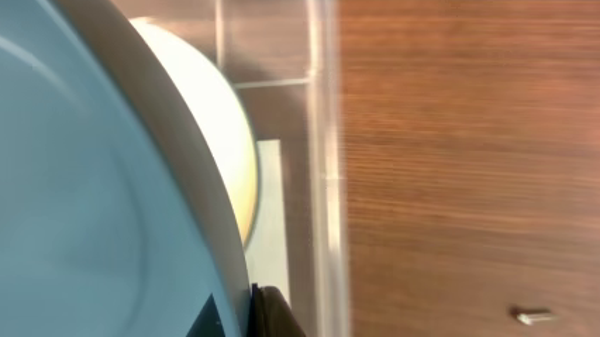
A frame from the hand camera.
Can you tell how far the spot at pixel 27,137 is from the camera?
10.6 cm
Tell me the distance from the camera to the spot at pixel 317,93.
32.4 cm
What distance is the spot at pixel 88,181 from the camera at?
10.7 cm
